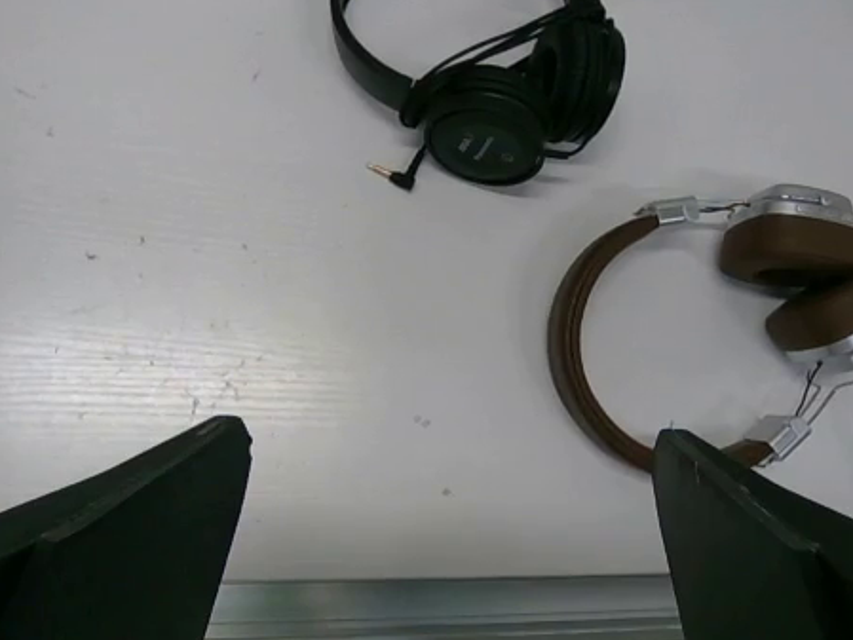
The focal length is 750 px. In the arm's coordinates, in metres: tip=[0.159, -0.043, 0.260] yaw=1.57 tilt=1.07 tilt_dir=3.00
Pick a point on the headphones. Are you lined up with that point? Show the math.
Headphones: at (795, 253)
Where the gripper would land if lowered straight down: (341, 462)
Offset right in the image ≈ 0.234 m
Offset up in the image ≈ 0.115 m
Image right, in the arm's axes = (cos(yaw), sin(yaw)) = (cos(1.57), sin(1.57)) = (0.001, 1.000)
Image up, in the arm's axes = (-sin(yaw), cos(yaw)) = (-1.000, 0.001)
Move = offset right × image right + offset up × image up = 0.234 × (0.001, 1.000) + 0.115 × (-1.000, 0.001) = (-0.115, 0.234) m
Target = tip + move = (0.159, -0.043) + (-0.115, 0.234) = (0.044, 0.191) m
Length of the move = √((-0.115)² + 0.234²) = 0.261 m
Lined up (within 0.02 m)? 0.261 ≥ 0.02, so no
